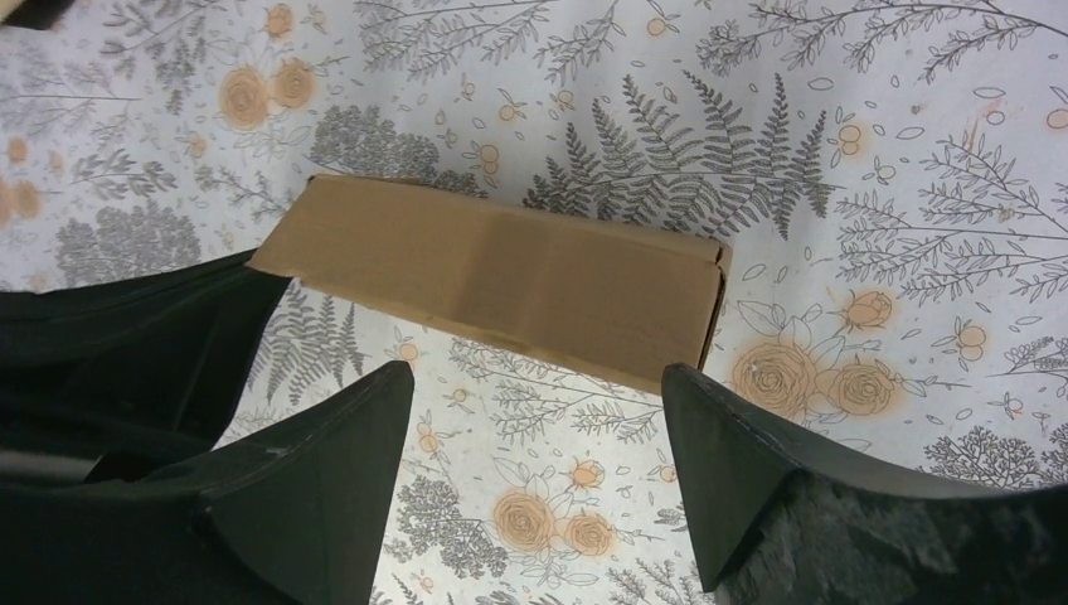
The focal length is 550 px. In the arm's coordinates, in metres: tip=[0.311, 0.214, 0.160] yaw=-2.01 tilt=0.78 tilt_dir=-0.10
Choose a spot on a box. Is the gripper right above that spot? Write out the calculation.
Box: at (576, 290)
Where the gripper would land: (568, 350)
Gap right in the image ≈ -0.001 m
Gap up in the image ≈ 0.018 m
Image right, in the arm's axes = (cos(yaw), sin(yaw)) = (cos(-2.01), sin(-2.01)) = (-0.425, -0.905)
Image up, in the arm's axes = (-sin(yaw), cos(yaw)) = (0.905, -0.425)
Move = gap right × image right + gap up × image up = -0.001 × (-0.425, -0.905) + 0.018 × (0.905, -0.425) = (0.017, -0.007) m
Goal = tip + move = (0.311, 0.214) + (0.017, -0.007) = (0.328, 0.207) m
Length of the move = √(0.017² + (-0.007)²) = 0.018 m
Lined up (within 0.02 m)? 0.018 < 0.02, so yes
